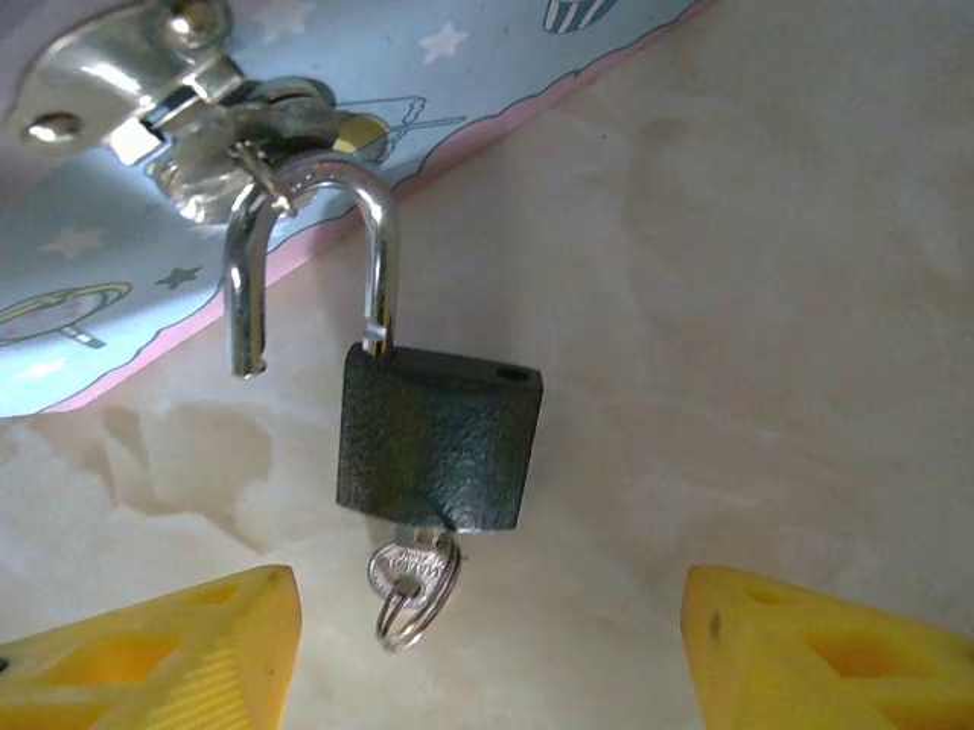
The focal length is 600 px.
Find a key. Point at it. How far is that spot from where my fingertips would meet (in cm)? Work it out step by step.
Where the fingertips would meet: at (491, 597), depth ≈ 9.3 cm
Key: at (408, 566), depth ≈ 10.7 cm
Ahead = object depth - fingertip depth = 10.7 - 9.3 = 1.4 cm
Right of the fingertips ≈ -1.5 cm
Down from the fingertips ≈ 0.0 cm
Total distance = sqrt(ahead^2 + right^2 + down^2) = sqrt(1.4^2 + (-1.5)^2 + 0.0^2) = 2.1 cm
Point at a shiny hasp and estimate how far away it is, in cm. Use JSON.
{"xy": [137, 69], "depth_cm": 5.4}
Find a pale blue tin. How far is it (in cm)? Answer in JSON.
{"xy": [92, 289], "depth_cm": 8.5}
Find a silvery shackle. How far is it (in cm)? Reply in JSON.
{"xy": [378, 259], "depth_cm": 9.1}
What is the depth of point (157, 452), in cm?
12.4
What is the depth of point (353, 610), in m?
0.118
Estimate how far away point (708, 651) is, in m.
0.085
